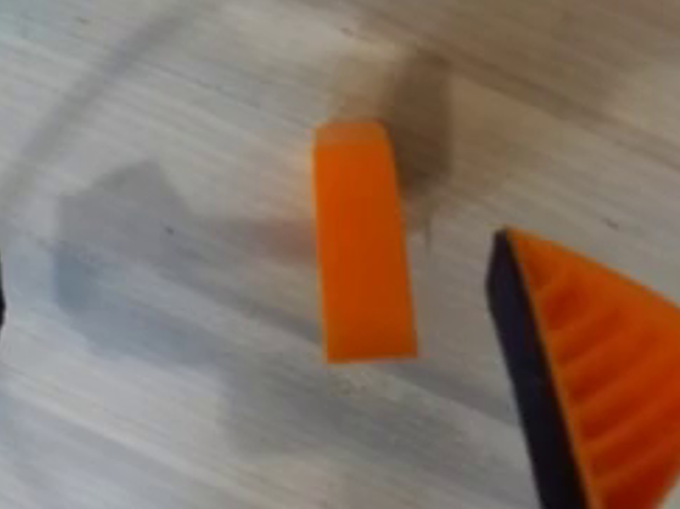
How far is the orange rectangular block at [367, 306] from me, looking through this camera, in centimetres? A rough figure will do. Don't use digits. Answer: twenty-one centimetres
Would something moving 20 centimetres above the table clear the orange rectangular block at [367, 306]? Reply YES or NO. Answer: YES
